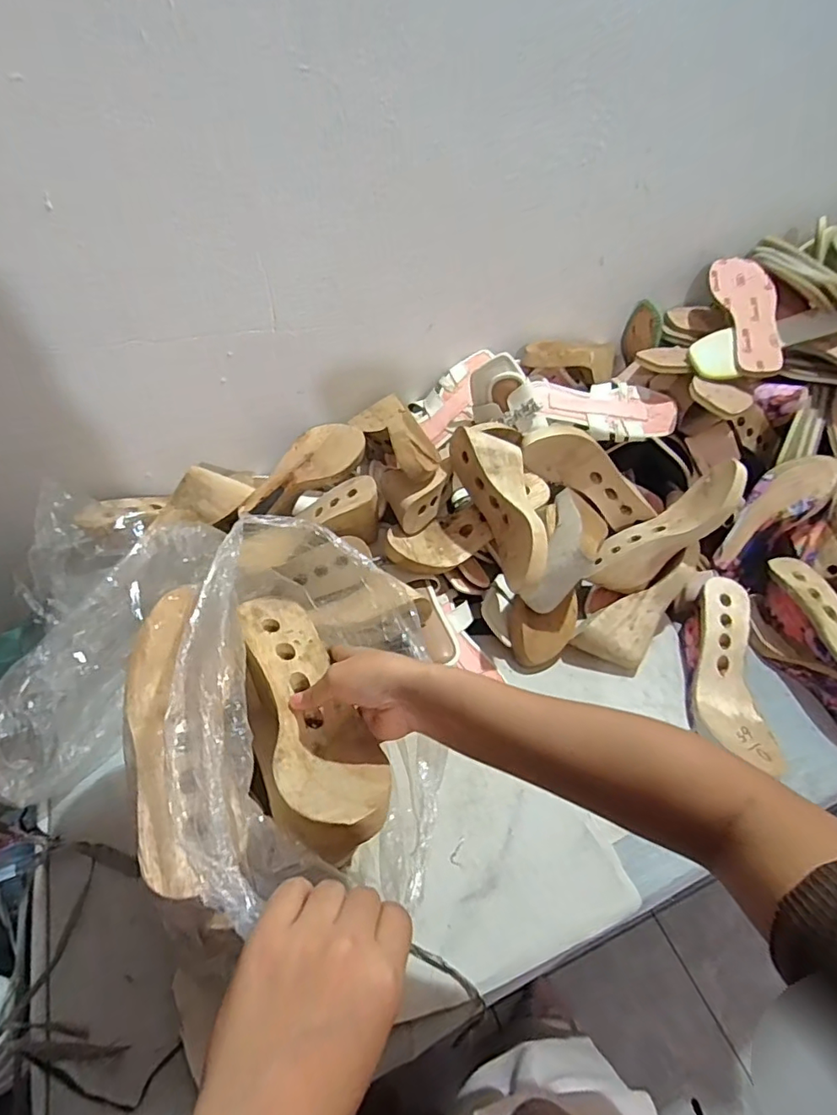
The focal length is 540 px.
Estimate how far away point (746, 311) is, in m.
0.811
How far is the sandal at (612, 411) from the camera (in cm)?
81.9
